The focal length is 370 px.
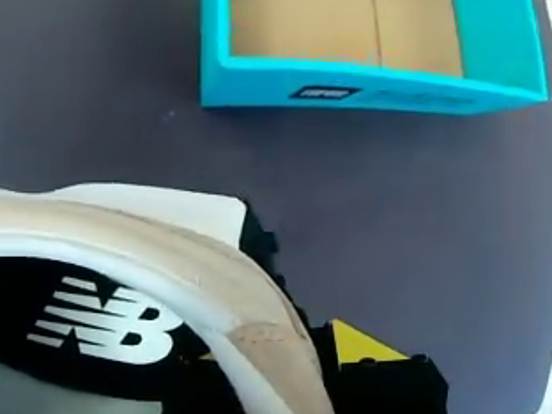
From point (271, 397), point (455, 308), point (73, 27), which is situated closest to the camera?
point (271, 397)

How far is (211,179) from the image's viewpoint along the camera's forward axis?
14.74 inches

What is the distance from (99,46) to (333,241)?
1.090ft

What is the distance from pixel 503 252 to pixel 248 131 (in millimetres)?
435

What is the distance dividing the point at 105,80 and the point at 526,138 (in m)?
0.618

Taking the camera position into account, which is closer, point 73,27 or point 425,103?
point 73,27

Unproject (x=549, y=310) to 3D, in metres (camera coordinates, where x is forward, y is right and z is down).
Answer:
(0.573, 0.533, 0.216)

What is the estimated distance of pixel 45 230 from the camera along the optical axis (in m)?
0.074

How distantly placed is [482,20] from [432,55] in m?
0.093

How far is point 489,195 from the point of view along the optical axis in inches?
19.32

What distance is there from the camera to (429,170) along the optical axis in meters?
0.452

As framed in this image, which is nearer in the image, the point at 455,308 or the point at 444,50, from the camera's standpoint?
the point at 444,50

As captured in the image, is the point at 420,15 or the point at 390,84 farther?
the point at 420,15

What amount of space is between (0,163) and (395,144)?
17.75 inches

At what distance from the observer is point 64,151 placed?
1.075 ft

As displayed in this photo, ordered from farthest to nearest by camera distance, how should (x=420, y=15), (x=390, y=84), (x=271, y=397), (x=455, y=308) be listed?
1. (x=455, y=308)
2. (x=420, y=15)
3. (x=390, y=84)
4. (x=271, y=397)

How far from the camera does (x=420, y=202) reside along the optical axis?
0.451 meters

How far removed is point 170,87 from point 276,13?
0.473 ft

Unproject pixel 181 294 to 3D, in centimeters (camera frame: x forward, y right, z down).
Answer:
(7.5, -2.0, 1.8)

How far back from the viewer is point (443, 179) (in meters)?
0.460

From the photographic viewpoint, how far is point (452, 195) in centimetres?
46.7

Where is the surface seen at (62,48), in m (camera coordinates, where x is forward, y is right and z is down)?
(0.316, -0.225, -0.159)

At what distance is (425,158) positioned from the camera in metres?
0.450
